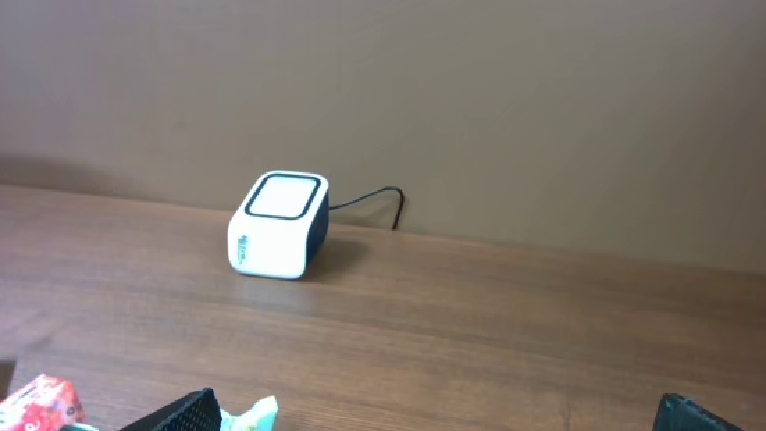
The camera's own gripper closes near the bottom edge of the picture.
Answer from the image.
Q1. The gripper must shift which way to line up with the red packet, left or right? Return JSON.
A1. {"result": "left"}

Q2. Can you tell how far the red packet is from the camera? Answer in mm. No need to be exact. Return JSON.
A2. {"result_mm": 256}

